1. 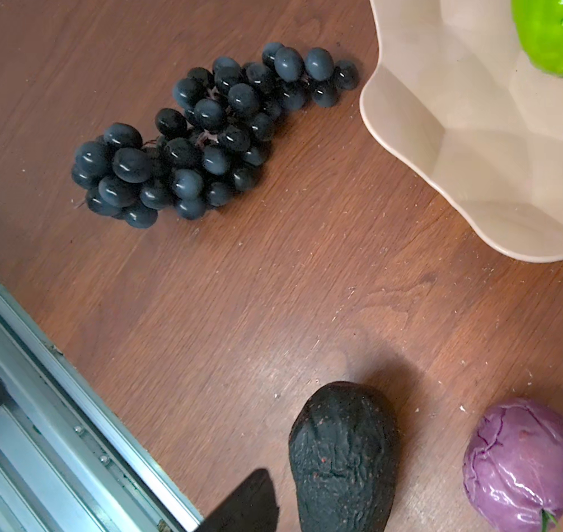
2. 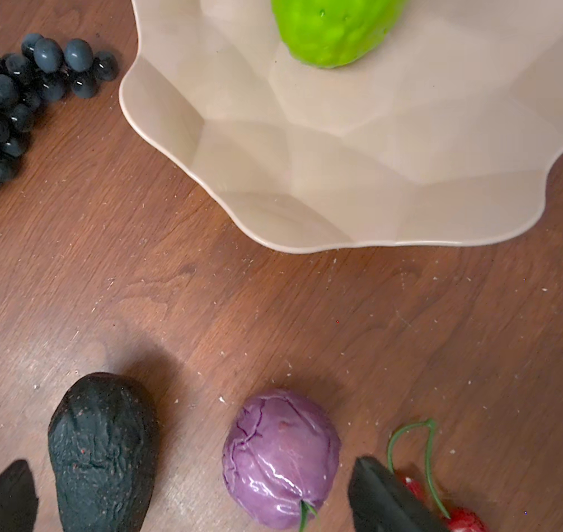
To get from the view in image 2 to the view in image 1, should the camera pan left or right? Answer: Left.
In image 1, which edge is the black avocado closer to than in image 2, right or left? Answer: Right.
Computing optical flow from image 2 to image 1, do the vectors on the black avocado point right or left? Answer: Right.
